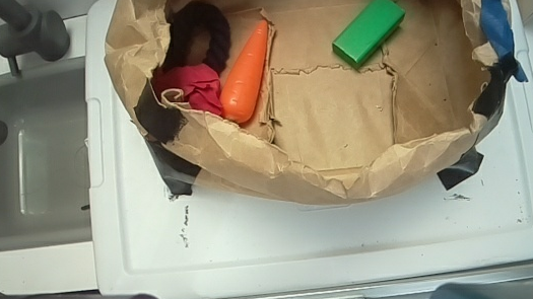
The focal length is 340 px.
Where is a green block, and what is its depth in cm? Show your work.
Pixel: (370, 29)
Opposite edges: (342, 58), (396, 2)
Size in the image = sqrt((396 - 342)^2 + (58 - 2)^2) = 78 px
Real size ≈ 6.7 cm
Depth = focal length * real size / size in the image = 340 * 6.7 / 78 = 29.2 cm
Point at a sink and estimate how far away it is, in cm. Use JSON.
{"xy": [29, 173], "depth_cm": 34.0}
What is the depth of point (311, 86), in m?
0.292
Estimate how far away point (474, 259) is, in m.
0.278
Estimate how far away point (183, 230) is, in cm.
28.9
